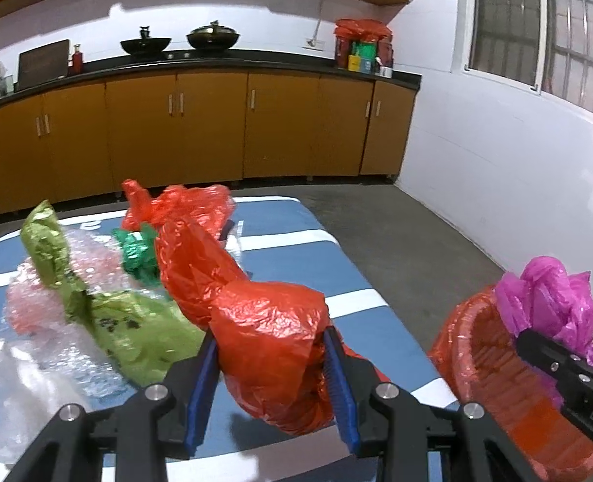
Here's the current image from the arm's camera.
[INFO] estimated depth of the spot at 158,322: 0.191 metres
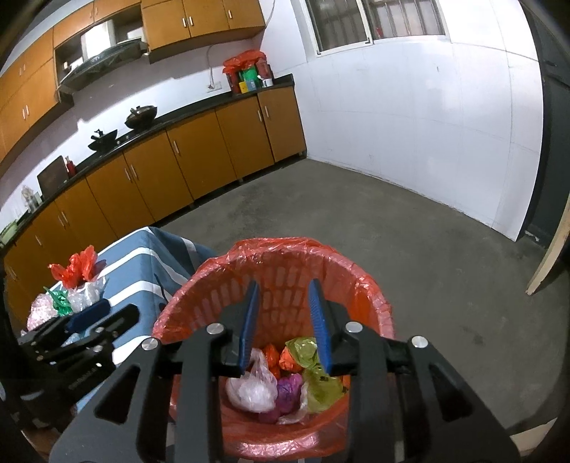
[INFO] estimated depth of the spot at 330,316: 0.086 metres
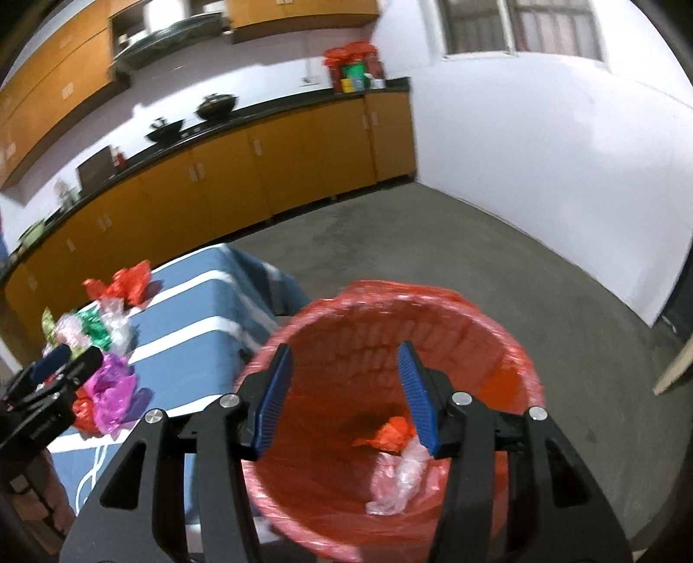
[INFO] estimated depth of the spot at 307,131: 1.493 metres
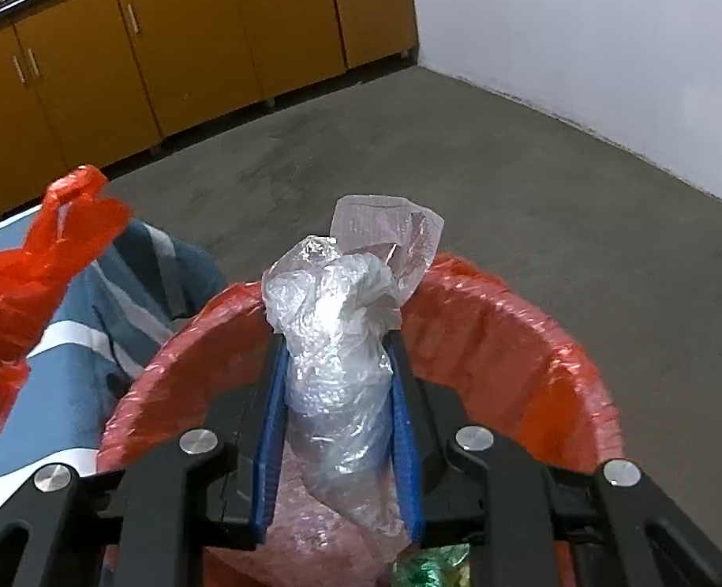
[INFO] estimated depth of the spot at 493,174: 1.297 metres
